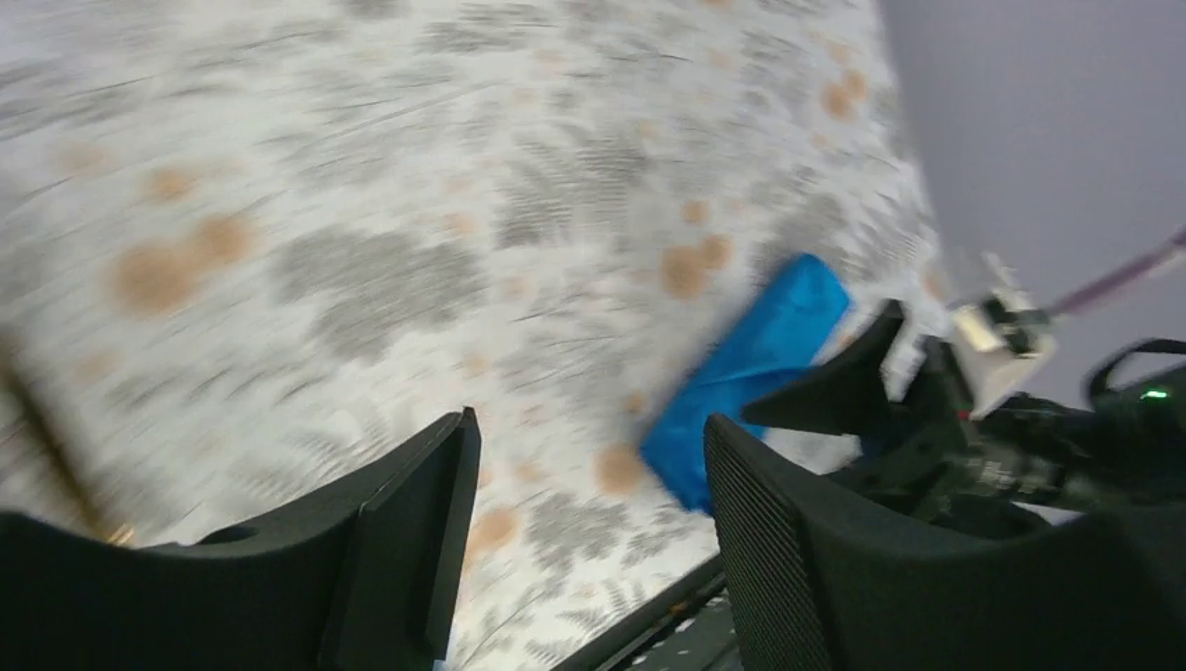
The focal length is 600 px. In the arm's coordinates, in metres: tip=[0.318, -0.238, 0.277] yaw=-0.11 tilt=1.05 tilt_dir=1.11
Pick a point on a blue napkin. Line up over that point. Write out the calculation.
Blue napkin: at (764, 355)
Where the gripper would land: (371, 397)
Offset right in the picture ≈ 0.308 m
Offset up in the picture ≈ 0.035 m
Picture right, in the arm's axes = (cos(yaw), sin(yaw)) = (cos(-0.11), sin(-0.11)) = (0.994, -0.110)
Picture up, in the arm's axes = (-sin(yaw), cos(yaw)) = (0.110, 0.994)
Move = offset right × picture right + offset up × picture up = 0.308 × (0.994, -0.110) + 0.035 × (0.110, 0.994) = (0.310, 0.001) m
Target = tip + move = (0.318, -0.238) + (0.310, 0.001) = (0.628, -0.237) m
Length of the move = √(0.310² + 0.001²) = 0.310 m
Lined up to begin with (within 0.02 m)? 0.310 ≥ 0.02, so no
